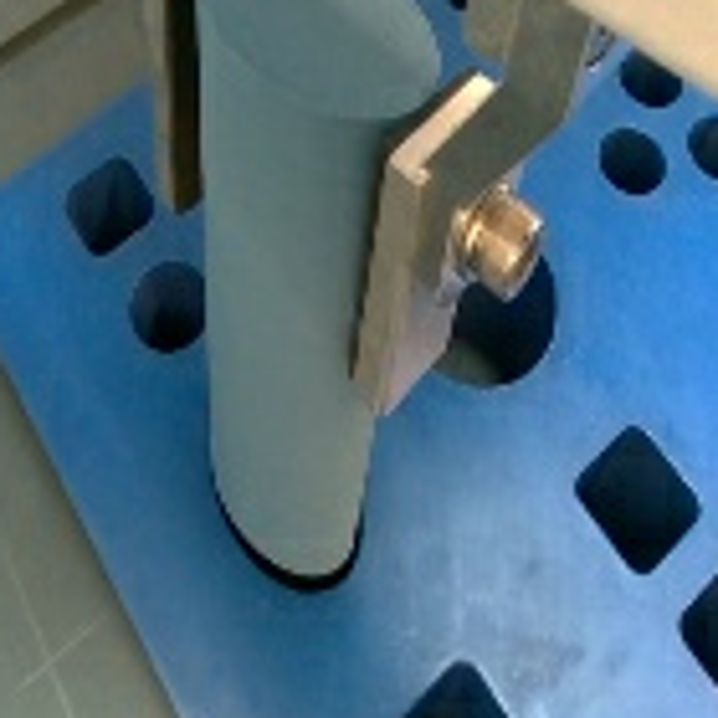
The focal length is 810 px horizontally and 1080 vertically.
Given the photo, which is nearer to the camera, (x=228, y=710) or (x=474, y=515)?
(x=228, y=710)

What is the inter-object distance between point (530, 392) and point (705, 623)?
6.4cm

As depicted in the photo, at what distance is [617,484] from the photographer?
0.737 feet

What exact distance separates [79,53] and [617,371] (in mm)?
225

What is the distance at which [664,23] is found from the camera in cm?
7.1

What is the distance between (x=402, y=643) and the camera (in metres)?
0.185

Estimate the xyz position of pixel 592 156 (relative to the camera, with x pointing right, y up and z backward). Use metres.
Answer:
(0.065, 0.043, -0.243)

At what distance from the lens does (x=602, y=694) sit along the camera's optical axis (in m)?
0.184

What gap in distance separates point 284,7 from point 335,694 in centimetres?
11.2

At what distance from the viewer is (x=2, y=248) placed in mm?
218

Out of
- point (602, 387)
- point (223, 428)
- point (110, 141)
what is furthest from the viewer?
point (110, 141)

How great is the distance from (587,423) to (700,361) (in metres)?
0.033

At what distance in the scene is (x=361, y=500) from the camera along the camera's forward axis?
0.184 metres

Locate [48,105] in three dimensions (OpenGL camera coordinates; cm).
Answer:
(-12.1, 7.5, -30.5)

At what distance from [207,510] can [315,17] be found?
0.337 feet

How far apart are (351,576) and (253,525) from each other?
0.027 m

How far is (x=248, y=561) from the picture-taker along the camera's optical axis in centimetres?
18.9

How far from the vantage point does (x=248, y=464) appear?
0.164 metres

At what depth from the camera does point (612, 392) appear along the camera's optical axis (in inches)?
8.42

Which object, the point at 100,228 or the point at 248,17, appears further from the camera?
the point at 100,228

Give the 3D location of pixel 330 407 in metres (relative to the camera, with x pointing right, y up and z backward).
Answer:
(-0.006, -0.007, -0.149)

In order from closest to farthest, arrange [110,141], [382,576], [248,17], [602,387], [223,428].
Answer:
[248,17] < [223,428] < [382,576] < [602,387] < [110,141]

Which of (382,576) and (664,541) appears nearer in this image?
(382,576)
